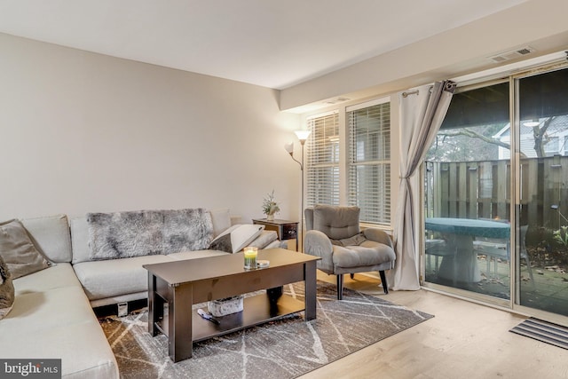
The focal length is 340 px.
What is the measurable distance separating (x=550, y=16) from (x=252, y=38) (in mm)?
2398

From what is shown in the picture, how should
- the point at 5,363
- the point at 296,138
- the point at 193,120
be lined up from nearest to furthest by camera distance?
the point at 5,363 < the point at 193,120 < the point at 296,138

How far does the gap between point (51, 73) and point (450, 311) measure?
4508 mm

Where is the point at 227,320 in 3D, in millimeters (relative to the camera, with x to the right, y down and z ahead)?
(-428, 997, 2576)

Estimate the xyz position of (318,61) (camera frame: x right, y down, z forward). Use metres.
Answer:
(0.39, -1.48, 3.92)

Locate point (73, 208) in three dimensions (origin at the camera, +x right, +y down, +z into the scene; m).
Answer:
(-2.20, 0.19, 3.55)

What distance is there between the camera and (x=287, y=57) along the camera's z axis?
378cm

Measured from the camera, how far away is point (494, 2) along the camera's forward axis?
102 inches

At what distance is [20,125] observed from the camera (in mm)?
3281

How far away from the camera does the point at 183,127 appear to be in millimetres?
4238

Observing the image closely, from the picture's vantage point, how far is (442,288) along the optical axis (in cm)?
369

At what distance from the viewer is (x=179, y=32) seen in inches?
124

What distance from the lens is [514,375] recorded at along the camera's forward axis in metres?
2.08

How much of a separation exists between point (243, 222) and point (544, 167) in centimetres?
342

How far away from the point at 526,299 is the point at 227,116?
389 centimetres

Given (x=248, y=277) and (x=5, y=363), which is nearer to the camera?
(x=5, y=363)

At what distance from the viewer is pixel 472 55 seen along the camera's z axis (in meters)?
2.92

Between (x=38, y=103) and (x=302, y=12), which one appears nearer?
(x=302, y=12)

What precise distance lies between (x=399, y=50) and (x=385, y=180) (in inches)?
60.3

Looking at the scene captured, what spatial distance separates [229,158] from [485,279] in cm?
331

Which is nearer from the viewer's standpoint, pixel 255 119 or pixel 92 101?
pixel 92 101

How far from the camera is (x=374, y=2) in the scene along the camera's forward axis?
103 inches

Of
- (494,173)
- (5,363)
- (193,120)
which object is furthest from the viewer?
(193,120)
